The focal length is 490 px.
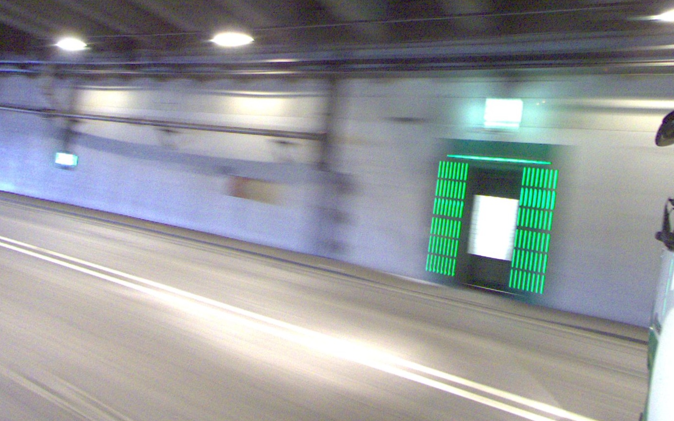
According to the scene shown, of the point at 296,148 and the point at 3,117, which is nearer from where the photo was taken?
the point at 296,148

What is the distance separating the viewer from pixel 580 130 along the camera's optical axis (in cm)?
822

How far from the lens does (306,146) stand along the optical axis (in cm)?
1130

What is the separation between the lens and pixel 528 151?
28.3 feet

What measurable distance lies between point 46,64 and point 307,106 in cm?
977

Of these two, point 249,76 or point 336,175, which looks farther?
point 249,76

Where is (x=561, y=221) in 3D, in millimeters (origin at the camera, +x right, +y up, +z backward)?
(3900, -179, -8310)

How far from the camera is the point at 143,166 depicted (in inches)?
554

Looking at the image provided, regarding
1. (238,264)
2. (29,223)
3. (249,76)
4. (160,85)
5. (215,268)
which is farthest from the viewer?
(160,85)

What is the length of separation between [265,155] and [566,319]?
24.7 feet

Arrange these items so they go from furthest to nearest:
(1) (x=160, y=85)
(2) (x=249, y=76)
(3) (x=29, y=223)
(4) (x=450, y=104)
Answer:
(1) (x=160, y=85), (2) (x=249, y=76), (3) (x=29, y=223), (4) (x=450, y=104)

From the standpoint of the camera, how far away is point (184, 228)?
13.1m

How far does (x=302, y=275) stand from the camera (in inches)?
335

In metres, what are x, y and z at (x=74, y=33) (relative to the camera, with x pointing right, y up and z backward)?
(-7.12, 4.63, -13.41)

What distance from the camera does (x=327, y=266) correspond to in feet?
31.7

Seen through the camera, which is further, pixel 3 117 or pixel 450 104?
pixel 3 117

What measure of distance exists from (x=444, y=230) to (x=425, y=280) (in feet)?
3.36

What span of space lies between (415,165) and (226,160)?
5228 mm

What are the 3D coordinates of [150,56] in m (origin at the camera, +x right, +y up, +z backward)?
(-5.41, 4.29, -14.23)

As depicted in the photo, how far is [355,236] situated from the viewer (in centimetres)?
1048

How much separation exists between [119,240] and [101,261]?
236cm

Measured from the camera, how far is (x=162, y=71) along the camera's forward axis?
1394cm

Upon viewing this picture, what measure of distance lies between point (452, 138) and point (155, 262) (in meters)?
5.83
